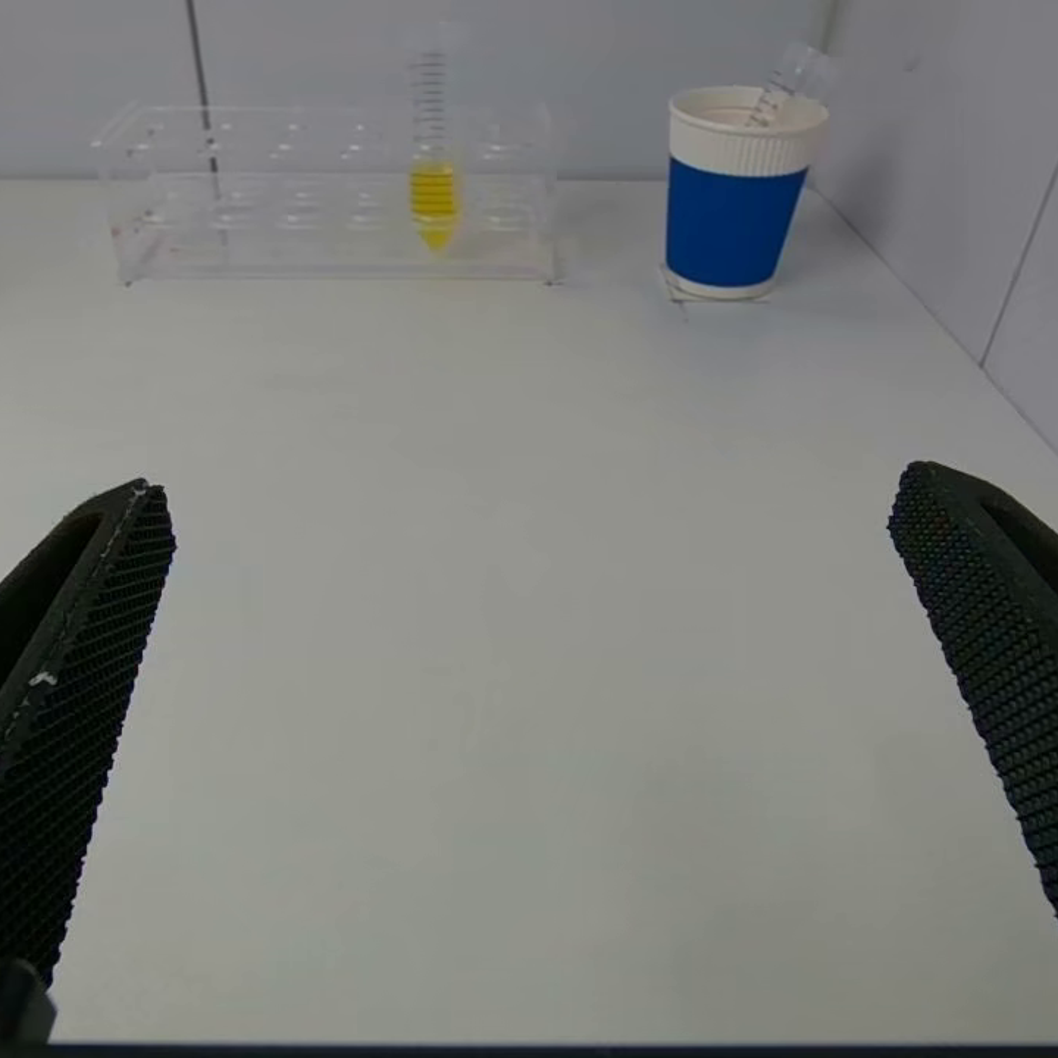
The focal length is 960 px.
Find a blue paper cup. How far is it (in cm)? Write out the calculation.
Pixel: (735, 171)
Endpoints: (742, 298), (750, 86)
Apparent span = sqrt((750 - 742)^2 + (298 - 86)^2) = 212 px
True span ≈ 11.0 cm
Distance = focal length * true span / apparent span = 960 * 11.0 / 212 = 49.8 cm
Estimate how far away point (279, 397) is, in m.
0.424
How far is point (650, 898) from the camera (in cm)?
23.6
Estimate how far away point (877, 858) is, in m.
0.245
